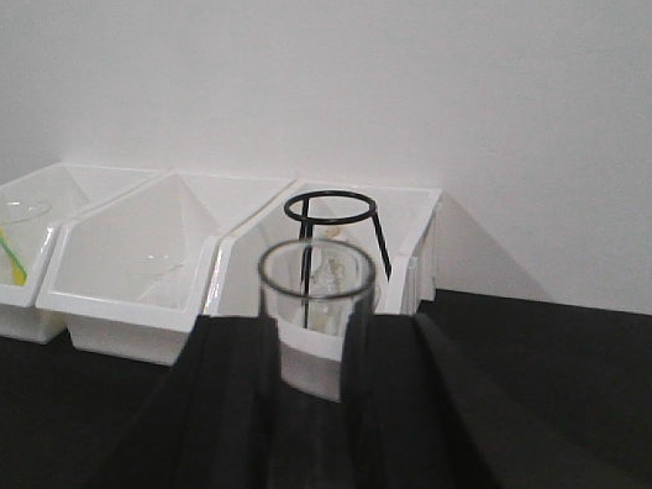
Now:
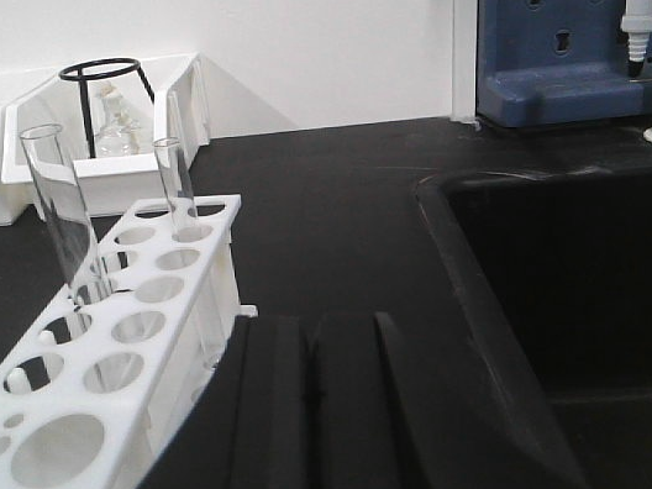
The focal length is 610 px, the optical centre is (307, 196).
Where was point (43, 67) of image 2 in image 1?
[269, 177]
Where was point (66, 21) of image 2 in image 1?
[301, 134]
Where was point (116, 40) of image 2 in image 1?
[351, 158]
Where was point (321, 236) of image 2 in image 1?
out of view
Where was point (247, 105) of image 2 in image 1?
[490, 259]
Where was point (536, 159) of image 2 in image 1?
out of view
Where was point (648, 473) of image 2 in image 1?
out of view
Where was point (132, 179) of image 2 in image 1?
hidden
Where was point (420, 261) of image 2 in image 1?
out of view
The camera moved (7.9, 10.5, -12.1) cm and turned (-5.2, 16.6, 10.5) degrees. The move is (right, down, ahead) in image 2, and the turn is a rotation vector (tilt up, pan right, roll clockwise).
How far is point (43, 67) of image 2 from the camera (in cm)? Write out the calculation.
Match in image 1: (269, 177)
Lens distortion: small
Without the rotation = (269, 177) rotated by (5.2, -16.6, -10.5) degrees = (75, 143)
Shift in y = 143 - 67 = 76 px
Pixels from centre = 143 - 196 = -53 px
Depth = (focal length * move down - pixels from centre * move ahead) / shift = (610 * 10.5 - (-53) * (-12.1)) / 76 = (6405 - 641.3) / 76 = 5763.7 / 76 = 75.8 cm
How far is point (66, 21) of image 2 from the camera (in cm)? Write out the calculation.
Match in image 1: (301, 134)
Lens distortion: small
Without the rotation = (301, 134) rotated by (5.2, -16.6, -10.5) degrees = (101, 92)
Shift in y = 92 - 21 = 71 px
Pixels from centre = 92 - 196 = -104 px
Depth = (focal length * move down - pixels from centre * move ahead) / shift = (610 * 10.5 - (-104) * (-12.1)) / 71 = (6405 - 1258.4) / 71 = 5146.6 / 71 = 72.5 cm
